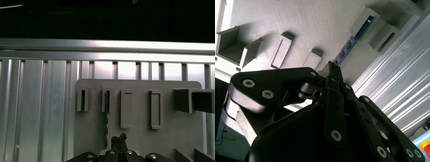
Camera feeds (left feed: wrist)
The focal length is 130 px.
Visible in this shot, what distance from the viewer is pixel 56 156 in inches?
8.52

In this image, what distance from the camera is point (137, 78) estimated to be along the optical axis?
0.747ft

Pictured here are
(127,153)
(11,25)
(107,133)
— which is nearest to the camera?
(127,153)

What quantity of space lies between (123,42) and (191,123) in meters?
0.175

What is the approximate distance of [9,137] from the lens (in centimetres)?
21.7

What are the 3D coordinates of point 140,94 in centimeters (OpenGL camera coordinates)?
(5.4, -1.9, -21.7)

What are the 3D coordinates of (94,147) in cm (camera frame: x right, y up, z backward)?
(-2.1, -10.3, -21.3)

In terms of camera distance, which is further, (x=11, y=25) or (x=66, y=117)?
(x=11, y=25)

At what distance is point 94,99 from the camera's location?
21.7 centimetres

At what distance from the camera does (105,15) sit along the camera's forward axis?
0.975 meters

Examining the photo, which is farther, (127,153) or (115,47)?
(115,47)

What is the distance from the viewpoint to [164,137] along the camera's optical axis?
0.213m

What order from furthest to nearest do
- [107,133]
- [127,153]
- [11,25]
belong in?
[11,25]
[107,133]
[127,153]

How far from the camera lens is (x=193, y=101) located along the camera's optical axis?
8.54 inches

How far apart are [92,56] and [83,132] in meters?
0.126

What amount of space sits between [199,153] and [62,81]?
24.5 centimetres

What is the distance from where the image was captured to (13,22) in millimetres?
951

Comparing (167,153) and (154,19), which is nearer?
(167,153)

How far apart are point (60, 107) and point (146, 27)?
3.058 feet

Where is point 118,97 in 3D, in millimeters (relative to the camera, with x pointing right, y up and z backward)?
(19, -24, -217)

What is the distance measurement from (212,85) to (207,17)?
3.353 feet

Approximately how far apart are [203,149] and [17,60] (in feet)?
1.121

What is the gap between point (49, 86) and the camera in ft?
0.730
